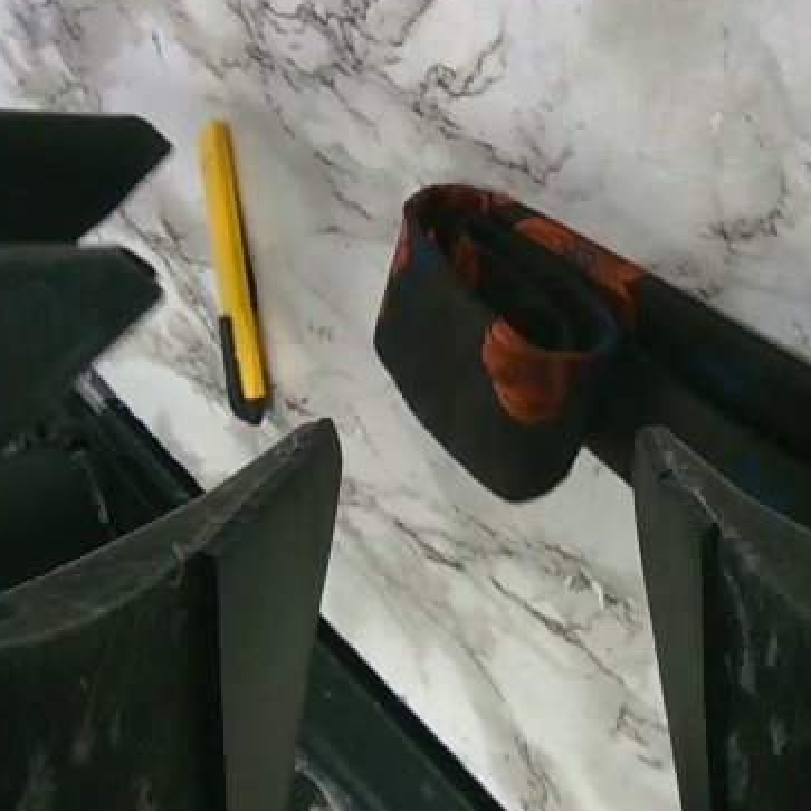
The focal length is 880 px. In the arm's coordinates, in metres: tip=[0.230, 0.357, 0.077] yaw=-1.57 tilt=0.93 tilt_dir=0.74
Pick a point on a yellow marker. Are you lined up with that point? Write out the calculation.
Yellow marker: at (237, 325)
Going straight down, the gripper lands at: (588, 405)
Error right in the picture ~ -0.163 m
Error up in the picture ~ -0.011 m (measured parallel to the ground, though from here the point appears above the landing spot)
Picture right, in the arm's axes = (cos(yaw), sin(yaw)) = (cos(-1.57), sin(-1.57)) = (0.001, -1.000)
Picture up, in the arm's axes = (-sin(yaw), cos(yaw)) = (1.000, 0.001)
Move = error right * picture right + error up * picture up = -0.163 * (0.001, -1.000) + (-0.011) * (1.000, 0.001) = (-0.011, 0.163) m
Goal = tip + move = (0.230, 0.357) + (-0.011, 0.163) = (0.219, 0.520) m
Distance to move = sqrt((-0.011)**2 + 0.163**2) = 0.163 m
Lined up (within 0.02 m)? 0.163 >= 0.02, so no
